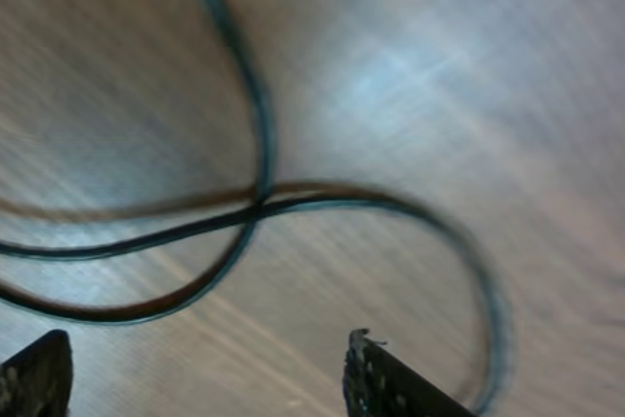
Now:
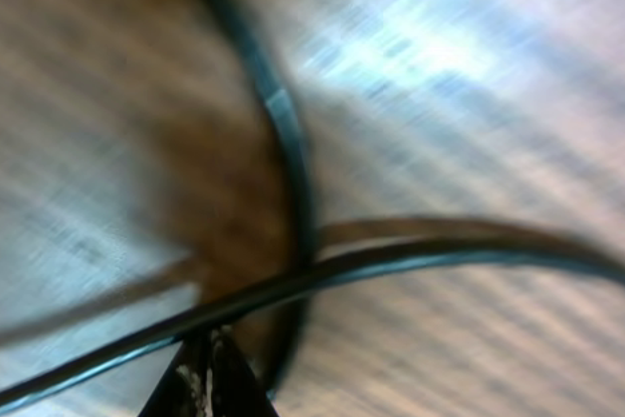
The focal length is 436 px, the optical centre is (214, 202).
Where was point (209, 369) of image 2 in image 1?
on the gripper
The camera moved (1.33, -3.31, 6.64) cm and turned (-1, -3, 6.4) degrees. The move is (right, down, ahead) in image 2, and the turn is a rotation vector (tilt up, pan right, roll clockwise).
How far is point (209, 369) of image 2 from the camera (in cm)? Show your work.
Match in image 1: it moves with the camera, so can't triangulate
Estimated depth ≈ 8.4 cm
